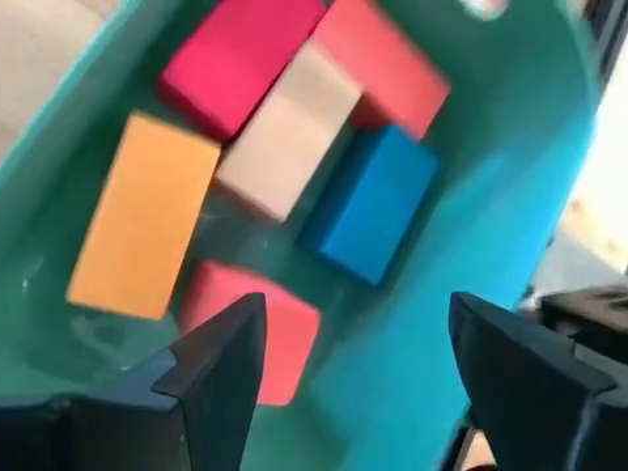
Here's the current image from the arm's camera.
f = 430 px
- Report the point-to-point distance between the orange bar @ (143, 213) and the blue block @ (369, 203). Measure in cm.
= 8.5
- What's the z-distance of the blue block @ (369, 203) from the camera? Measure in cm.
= 17.1
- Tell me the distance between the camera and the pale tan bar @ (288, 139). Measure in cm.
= 15.4
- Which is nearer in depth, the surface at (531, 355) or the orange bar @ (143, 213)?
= surface at (531, 355)
